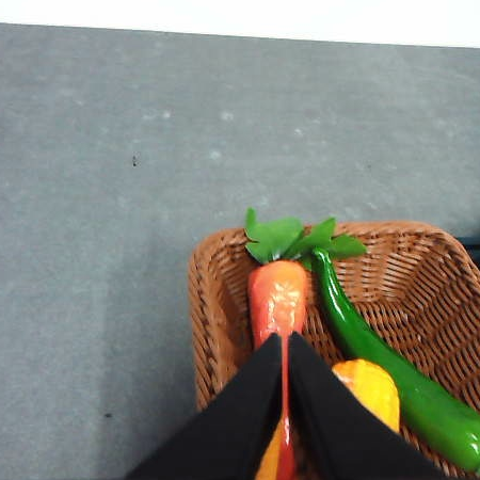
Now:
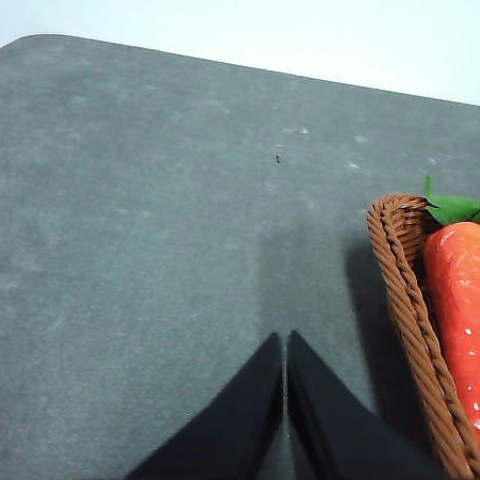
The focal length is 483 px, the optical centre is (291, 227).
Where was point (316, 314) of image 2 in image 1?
[159, 353]
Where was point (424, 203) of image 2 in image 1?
[245, 238]
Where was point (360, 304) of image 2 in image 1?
hidden
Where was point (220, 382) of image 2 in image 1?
[61, 451]
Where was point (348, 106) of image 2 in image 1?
[217, 68]
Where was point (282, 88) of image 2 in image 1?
[145, 54]
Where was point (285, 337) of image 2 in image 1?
[124, 390]
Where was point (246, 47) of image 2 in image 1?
[100, 8]
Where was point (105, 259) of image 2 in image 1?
out of view
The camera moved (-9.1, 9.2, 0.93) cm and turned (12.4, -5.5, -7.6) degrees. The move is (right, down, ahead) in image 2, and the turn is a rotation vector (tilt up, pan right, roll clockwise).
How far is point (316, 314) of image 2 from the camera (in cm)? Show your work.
In image 1: (159, 353)
Lens distortion: small
Without the rotation = (159, 353) rotated by (-12.4, 5.5, 7.6) degrees = (176, 451)
Shift in x = 176 - 316 = -140 px
Pixels from centre = 176 - 291 = -115 px
Depth = (focal length × move right - pixels from centre × move ahead) / shift = (483 × (-9.1) - (-115) × 0.93) / (-140) = (-4395.3 - (-106.95)) / (-140) = -4288.35 / (-140) = 30.6 cm
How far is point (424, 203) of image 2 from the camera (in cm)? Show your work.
In image 1: (245, 238)
Lens distortion: small
Without the rotation = (245, 238) rotated by (-12.4, 5.5, 7.6) degrees = (283, 341)
Shift in x = 283 - 424 = -141 px
Pixels from centre = 283 - 291 = -8 px
Depth = (focal length × move right - pixels from centre × move ahead) / shift = (483 × (-9.1) - (-8) × 0.93) / (-141) = (-4395.3 - (-7.44)) / (-141) = -4387.86 / (-141) = 31.1 cm
